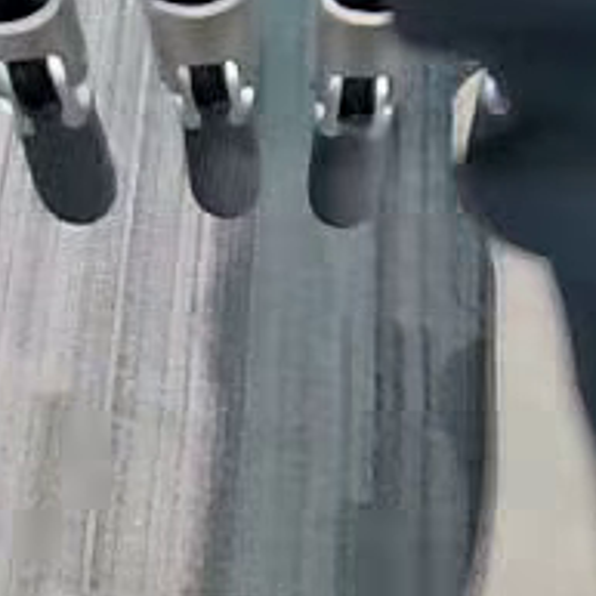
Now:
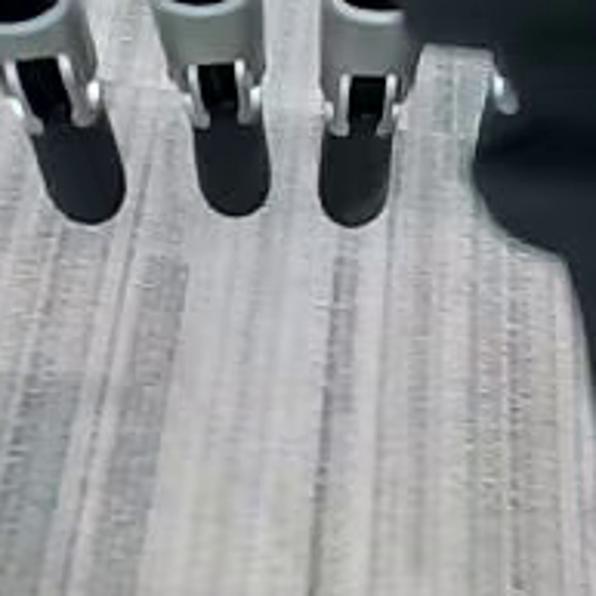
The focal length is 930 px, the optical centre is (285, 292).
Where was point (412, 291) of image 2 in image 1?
hidden
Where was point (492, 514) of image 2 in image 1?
[102, 297]
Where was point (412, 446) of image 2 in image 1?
[28, 230]
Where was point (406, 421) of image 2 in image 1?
[24, 206]
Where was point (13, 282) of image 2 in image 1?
out of view
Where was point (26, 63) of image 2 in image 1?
on the gripper
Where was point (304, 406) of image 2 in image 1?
out of view
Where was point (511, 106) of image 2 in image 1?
on the gripper
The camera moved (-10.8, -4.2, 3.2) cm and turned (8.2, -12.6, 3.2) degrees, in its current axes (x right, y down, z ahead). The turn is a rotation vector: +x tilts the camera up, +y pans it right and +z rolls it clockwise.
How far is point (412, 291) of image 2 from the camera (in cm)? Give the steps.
In image 1: hidden, so can't triangulate
Depth: about 61.6 cm
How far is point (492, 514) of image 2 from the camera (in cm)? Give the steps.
In image 1: (102, 297)
Lens distortion: small
With the camera's turn undone = (102, 297) rotated by (-8.2, 12.6, -3.2) degrees = (312, 435)
Disparity in x = 312 - 492 = -180 px
Pixels from centre = 312 - 285 = 27 px
Depth = (focal length * move right - pixels from centre * move ahead) / disparity = (930 * (-10.8) - 27 * 3.2) / (-180) = (-10044 - 86.4) / (-180) = -10130.4 / (-180) = 56.3 cm
